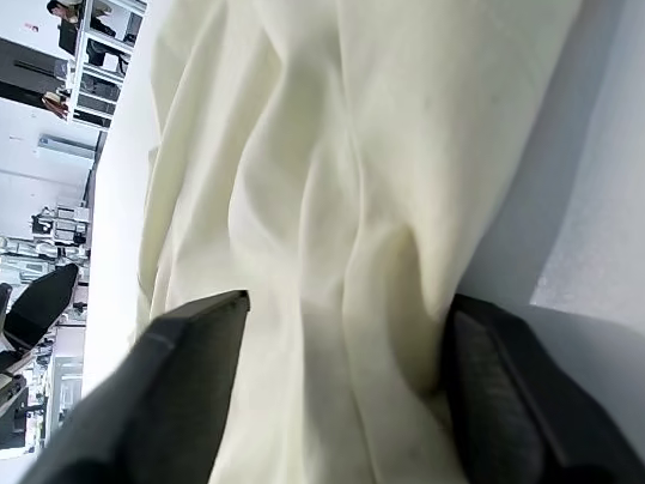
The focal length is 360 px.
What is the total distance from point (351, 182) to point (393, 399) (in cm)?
6.1

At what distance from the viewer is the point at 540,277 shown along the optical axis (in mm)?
71

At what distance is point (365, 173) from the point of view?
93mm

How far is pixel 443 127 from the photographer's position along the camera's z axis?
0.075m

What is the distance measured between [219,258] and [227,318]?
0.326 ft

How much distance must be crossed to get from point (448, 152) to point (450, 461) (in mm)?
63

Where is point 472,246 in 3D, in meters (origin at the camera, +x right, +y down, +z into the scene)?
(0.031, 0.001, 0.075)

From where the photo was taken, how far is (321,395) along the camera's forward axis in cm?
8.3

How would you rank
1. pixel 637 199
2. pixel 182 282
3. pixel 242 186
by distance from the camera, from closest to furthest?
pixel 637 199 < pixel 242 186 < pixel 182 282

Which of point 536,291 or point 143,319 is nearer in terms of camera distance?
point 536,291

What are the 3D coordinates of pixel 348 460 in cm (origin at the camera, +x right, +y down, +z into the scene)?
(0.6, 4.7, 7.4)

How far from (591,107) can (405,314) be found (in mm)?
54

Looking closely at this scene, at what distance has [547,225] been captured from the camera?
2.82 inches

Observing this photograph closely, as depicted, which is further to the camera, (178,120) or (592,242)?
(178,120)

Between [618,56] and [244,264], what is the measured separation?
13.3cm

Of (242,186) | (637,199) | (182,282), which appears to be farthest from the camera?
(182,282)

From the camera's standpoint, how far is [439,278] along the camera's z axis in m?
0.076

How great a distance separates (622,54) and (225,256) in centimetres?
15.5

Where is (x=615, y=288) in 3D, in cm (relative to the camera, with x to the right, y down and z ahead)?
(5.3, 0.8, 6.2)

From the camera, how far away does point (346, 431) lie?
0.077 m

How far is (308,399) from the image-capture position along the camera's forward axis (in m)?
0.084

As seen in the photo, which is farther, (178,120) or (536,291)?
(178,120)

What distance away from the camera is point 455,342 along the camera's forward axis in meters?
0.072
